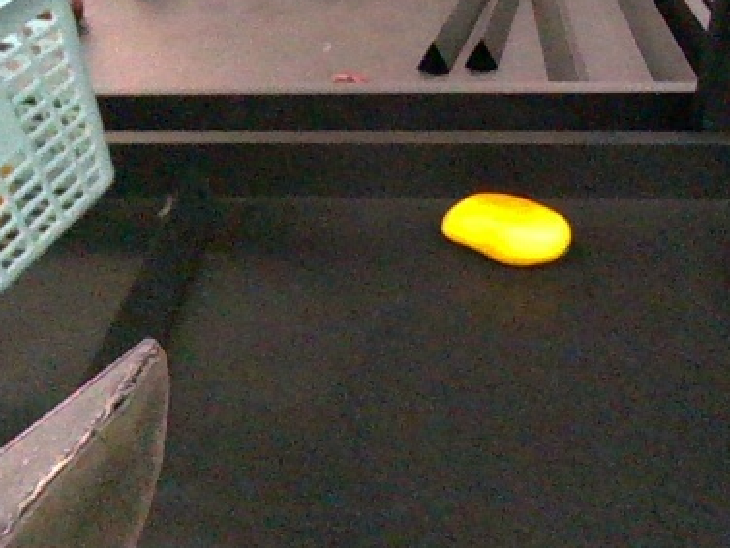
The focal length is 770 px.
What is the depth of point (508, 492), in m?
0.544
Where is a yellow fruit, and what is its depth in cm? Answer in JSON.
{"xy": [517, 231], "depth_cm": 73.1}
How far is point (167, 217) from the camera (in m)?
0.753
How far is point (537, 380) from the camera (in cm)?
62.4
